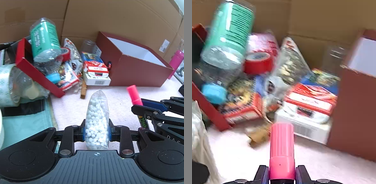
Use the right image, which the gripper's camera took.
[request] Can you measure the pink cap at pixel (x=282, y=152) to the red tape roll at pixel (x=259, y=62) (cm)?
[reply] My estimate is 19.9cm.
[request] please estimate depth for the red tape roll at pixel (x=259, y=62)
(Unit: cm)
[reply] 31.1cm or so.
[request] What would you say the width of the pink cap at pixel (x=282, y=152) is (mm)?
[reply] roughly 14mm
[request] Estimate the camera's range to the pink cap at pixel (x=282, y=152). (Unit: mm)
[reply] That's 139mm.
